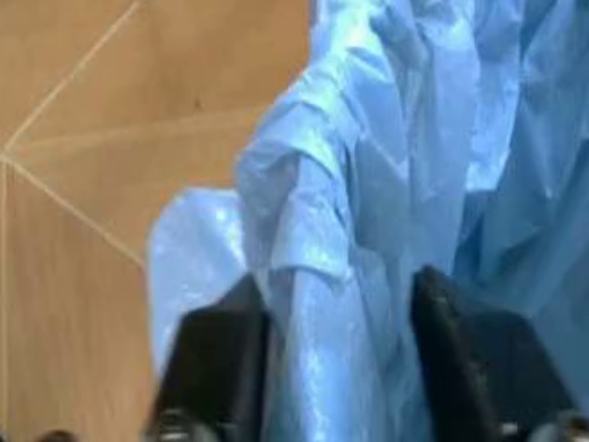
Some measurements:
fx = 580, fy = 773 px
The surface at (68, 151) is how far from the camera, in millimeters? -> Around 385 mm.
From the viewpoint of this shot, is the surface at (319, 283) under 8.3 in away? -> yep
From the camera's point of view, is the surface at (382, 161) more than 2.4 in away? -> yep
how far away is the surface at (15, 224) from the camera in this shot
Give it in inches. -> Around 14.1 in.
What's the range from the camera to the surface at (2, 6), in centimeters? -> 44.1 cm.
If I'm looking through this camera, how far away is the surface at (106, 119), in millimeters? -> About 400 mm from the camera.
